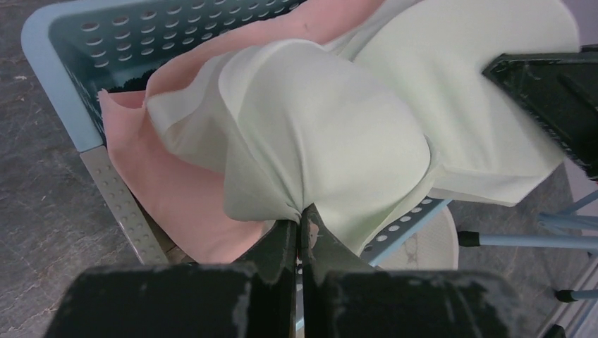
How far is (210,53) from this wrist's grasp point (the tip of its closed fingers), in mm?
97

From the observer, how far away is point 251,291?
0.033m

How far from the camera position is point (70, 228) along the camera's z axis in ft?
0.666

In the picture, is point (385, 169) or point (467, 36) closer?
point (385, 169)

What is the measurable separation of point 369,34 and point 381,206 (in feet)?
0.375

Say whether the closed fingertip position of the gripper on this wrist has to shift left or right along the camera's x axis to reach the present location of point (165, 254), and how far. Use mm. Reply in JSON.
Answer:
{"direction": "left", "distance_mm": 69}

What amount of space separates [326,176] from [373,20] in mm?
128

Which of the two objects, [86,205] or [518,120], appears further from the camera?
[86,205]

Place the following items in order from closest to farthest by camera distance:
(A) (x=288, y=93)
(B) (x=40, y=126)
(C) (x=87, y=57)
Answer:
(A) (x=288, y=93) < (C) (x=87, y=57) < (B) (x=40, y=126)

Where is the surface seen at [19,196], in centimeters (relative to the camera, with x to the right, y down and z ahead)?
(-18.0, 1.7, 19.2)

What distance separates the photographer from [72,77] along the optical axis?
0.512 ft

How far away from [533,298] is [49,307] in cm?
60.5

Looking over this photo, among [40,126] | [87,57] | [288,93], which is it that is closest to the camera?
[288,93]

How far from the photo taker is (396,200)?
14.9 cm

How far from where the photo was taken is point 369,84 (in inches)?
5.65

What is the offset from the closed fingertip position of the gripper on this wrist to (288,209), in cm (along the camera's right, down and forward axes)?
(-0.4, -0.4, -3.3)

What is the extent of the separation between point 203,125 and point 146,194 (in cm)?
6.0

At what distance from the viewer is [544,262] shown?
1.624 feet

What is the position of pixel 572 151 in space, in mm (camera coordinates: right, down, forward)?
(159, -11, 178)

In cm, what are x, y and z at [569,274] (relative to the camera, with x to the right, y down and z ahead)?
(46.9, 18.5, 53.3)

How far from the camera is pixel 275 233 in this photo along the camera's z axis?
10.0cm

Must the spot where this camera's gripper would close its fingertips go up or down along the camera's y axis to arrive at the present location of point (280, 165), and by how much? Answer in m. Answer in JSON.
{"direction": "up", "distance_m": 0.020}

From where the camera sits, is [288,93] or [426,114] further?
[426,114]

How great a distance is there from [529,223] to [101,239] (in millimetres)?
569

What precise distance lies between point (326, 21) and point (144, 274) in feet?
0.728

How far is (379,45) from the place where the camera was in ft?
0.619

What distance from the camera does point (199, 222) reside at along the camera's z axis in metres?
0.164
